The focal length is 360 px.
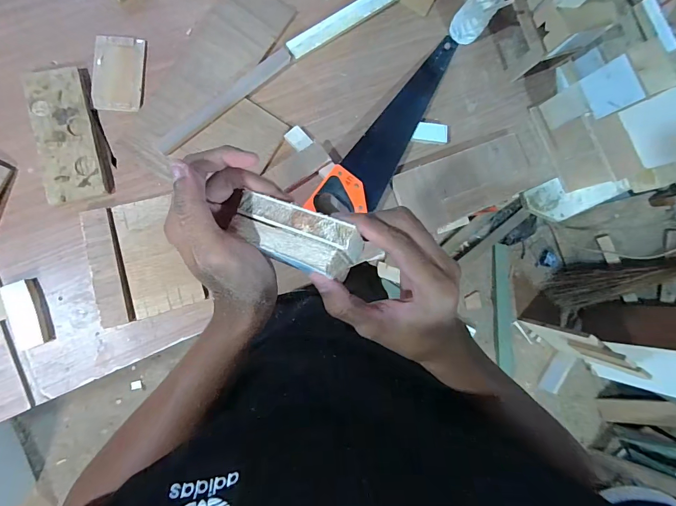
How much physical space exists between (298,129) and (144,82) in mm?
298

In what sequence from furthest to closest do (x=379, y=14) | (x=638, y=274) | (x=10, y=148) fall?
1. (x=638, y=274)
2. (x=379, y=14)
3. (x=10, y=148)

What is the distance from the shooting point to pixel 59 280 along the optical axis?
2.008 ft

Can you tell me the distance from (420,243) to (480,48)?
0.706 m

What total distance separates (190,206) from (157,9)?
2.198 feet

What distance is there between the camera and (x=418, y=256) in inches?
9.14

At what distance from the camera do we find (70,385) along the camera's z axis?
24.11 inches

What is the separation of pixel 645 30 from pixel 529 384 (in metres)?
1.288

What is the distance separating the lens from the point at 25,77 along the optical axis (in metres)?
0.599

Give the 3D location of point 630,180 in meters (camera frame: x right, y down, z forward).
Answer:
(0.625, -0.159, 0.780)

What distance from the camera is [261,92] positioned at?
2.211ft

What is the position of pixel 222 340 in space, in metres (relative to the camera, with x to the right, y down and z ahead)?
(-0.086, 0.064, 0.269)

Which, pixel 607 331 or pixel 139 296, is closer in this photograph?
pixel 139 296

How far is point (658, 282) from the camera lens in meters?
1.416

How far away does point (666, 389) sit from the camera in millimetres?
1448

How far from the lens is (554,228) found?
1561 millimetres

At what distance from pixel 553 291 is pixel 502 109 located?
3.652 ft

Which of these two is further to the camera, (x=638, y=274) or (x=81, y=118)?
(x=638, y=274)

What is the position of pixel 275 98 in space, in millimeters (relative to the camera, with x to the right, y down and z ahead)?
(-123, -303, 680)

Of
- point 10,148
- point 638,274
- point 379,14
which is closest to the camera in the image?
point 10,148

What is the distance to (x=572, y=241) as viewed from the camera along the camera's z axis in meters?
1.538

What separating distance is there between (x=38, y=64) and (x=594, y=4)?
976mm

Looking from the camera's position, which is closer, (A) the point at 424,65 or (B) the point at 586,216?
(A) the point at 424,65
